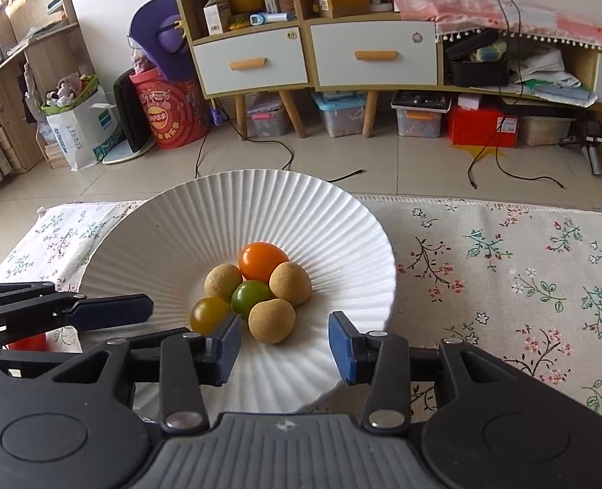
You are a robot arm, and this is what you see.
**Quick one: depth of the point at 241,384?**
Looks like 16.5 centimetres.

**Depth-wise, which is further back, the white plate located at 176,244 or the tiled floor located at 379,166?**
The tiled floor.

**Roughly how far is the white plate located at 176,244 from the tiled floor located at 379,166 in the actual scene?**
approx 79.3 centimetres

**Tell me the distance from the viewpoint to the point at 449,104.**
It's about 90.4 centimetres away.

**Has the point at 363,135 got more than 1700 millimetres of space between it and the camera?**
no

